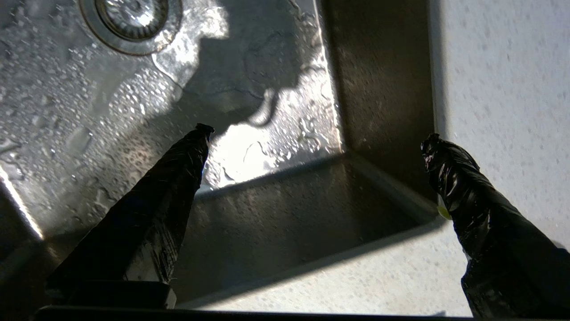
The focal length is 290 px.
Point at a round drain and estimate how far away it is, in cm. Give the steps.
Pixel: (135, 25)
Endpoints: (90, 27), (178, 27)
Apparent span = 178 − 90 = 88 px
Actual span ≈ 10.0 cm
Depth = focal length × actual span / apparent span = 290 × 10.0 / 88 = 33.0 cm
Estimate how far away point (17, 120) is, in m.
0.353
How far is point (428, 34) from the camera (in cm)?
21.1
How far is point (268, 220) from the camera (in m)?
0.342
